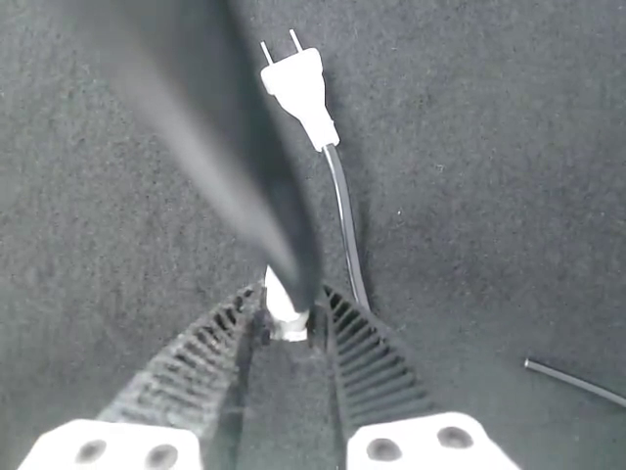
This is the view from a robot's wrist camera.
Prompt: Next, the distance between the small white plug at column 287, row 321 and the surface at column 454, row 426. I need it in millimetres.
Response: 48

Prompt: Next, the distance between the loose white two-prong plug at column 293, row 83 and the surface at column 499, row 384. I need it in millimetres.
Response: 141

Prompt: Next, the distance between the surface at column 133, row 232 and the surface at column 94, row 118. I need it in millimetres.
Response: 50

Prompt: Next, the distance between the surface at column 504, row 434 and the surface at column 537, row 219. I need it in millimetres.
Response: 82

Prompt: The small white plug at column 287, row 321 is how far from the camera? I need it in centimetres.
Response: 11.1

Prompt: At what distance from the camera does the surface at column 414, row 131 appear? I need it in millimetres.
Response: 175

